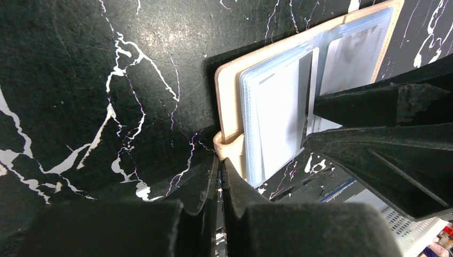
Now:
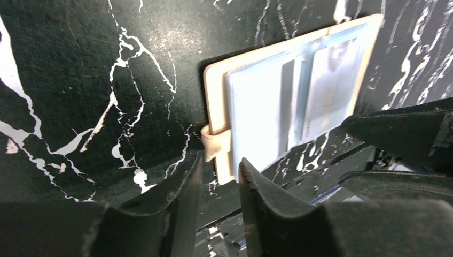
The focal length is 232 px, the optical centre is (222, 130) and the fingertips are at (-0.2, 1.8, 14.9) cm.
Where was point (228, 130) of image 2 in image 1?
[241, 135]
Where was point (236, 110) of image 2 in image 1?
[250, 112]
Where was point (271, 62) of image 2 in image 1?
[286, 58]
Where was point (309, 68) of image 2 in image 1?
[323, 61]
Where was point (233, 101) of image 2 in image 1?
[247, 104]
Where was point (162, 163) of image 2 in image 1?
[166, 174]
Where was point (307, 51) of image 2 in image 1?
[323, 42]
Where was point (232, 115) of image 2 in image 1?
[246, 119]
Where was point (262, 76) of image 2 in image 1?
[277, 74]
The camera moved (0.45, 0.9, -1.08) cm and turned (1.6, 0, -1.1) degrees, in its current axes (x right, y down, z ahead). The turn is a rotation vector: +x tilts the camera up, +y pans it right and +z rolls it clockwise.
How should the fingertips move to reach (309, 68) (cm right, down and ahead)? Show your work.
Match in image 1: (323, 61)
Lens distortion: too large to triangulate
Depth by eye ≈ 16.6 cm
Right of the camera = (x − centre x) × depth / focal length = (309 − 222) × 16.6 / 232 = 6.2 cm
Down from the camera = (y − centre y) × depth / focal length = (68 − 130) × 16.6 / 232 = -4.4 cm
Offset = (right, down, depth) − fingertips = (6.2, -4.4, 16.6) − (-0.2, 1.8, 14.9) = (6.4, -6.2, 1.7) cm
Would closing now pinch that exact spot? no
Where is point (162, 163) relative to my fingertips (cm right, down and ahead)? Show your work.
Match in image 1: (166, 174)
Lens distortion: small
Without the rotation = (166, 174) rotated by (-1.6, 0, 1.1) degrees = (165, 180)
Parallax in y = 180 − 163 = 17 px
Pixels from centre = 180 − 130 = 50 px
Depth = (focal length × move down − pixels from centre × move ahead) / parallax = (232 × 0.9 − 50 × (-1.08)) / 17 = (208.8 − (-54)) / 17 = 262.8 / 17 = 15.5 cm
Right of the camera = (x − centre x) × depth / focal length = (162 − 222) × 15.5 / 232 = -4.0 cm
Down from the camera = (y − centre y) × depth / focal length = (163 − 130) × 15.5 / 232 = 2.2 cm
Offset = (right, down, depth) − fingertips = (-4.0, 2.2, 15.5) − (-0.2, 1.8, 14.9) = (-3.8, 0.4, 0.6) cm
Would closing now pinch that exact spot? maybe
